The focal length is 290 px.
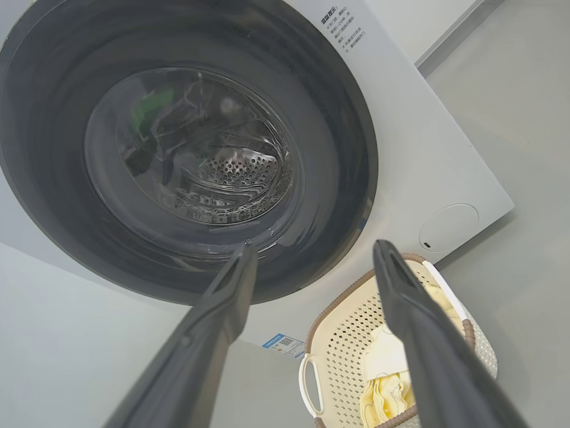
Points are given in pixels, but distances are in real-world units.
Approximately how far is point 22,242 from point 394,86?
0.567 m

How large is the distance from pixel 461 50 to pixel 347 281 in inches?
33.53

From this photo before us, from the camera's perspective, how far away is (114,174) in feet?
1.447

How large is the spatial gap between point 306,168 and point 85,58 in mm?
268

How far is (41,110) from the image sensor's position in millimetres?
343

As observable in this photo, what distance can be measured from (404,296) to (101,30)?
0.354 m

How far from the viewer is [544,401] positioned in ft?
1.091

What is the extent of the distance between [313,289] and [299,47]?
408mm

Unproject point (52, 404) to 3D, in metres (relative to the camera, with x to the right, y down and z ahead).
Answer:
(-0.764, 0.627, 1.022)

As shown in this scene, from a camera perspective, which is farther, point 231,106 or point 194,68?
point 231,106

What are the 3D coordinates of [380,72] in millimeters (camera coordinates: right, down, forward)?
(112, -165, 335)

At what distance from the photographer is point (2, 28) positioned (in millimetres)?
287

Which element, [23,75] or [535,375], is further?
[535,375]

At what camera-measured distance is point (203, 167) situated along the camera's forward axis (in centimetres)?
47.0

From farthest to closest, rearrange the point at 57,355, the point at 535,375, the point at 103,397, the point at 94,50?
the point at 103,397, the point at 57,355, the point at 535,375, the point at 94,50

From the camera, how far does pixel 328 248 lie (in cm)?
45.3

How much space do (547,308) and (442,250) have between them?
172mm

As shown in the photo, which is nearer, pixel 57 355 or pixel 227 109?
pixel 227 109

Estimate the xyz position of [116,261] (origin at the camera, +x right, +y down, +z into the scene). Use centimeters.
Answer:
(-25.2, 7.2, 47.3)

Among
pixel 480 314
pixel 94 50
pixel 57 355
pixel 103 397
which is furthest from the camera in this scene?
pixel 103 397

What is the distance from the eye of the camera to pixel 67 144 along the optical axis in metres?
0.383

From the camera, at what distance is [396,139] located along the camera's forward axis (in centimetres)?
38.5

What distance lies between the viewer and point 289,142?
0.415 meters
